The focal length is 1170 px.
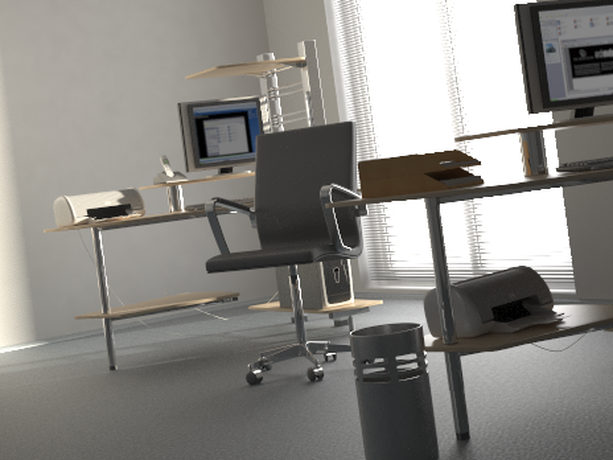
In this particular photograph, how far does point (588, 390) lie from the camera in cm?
392

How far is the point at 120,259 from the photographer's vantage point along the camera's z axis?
25.4 feet

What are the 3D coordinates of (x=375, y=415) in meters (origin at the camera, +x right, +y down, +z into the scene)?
(0.19, 0.51, 3.25)

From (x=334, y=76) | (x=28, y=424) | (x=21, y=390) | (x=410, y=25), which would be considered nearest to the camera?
(x=28, y=424)

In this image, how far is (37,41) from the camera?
7.49 meters

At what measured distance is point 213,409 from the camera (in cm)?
448

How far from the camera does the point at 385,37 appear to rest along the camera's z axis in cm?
724

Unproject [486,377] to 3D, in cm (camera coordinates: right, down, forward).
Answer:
(67, 54, 438)

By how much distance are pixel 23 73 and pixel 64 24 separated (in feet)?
1.42

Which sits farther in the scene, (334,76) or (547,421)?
(334,76)

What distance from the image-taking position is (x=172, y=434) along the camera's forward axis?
412cm

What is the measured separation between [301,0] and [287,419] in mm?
4393

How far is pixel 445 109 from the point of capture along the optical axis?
7018 mm

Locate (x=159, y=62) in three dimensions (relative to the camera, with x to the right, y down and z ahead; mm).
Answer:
(-1002, -1137, 7918)

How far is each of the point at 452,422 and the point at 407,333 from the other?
23.9 inches

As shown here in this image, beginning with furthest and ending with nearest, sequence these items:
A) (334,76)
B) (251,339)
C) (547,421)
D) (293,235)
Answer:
(334,76), (251,339), (293,235), (547,421)

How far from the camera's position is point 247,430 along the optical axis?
4.01m

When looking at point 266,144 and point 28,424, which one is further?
point 266,144

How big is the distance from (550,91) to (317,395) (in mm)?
1445

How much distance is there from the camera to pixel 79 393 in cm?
529

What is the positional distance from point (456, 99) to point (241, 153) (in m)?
1.39

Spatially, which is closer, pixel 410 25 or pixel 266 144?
pixel 266 144
